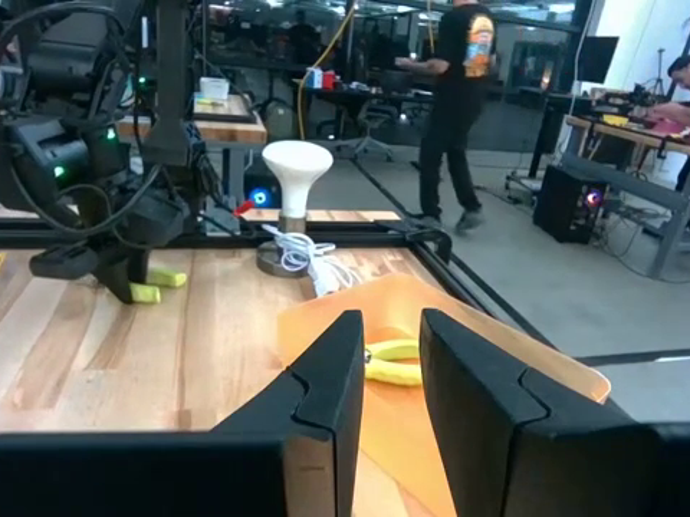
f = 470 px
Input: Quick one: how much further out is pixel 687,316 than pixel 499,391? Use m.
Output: 2.39m.
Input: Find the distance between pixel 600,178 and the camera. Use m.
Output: 3.16m.
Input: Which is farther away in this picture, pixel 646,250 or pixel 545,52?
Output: Pixel 545,52.
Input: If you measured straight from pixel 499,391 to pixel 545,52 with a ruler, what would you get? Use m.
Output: 5.29m.
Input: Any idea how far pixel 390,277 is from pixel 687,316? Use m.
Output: 2.65m.
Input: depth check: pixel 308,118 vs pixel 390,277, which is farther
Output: Pixel 308,118.
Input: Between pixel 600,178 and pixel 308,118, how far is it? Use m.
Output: 2.61m.
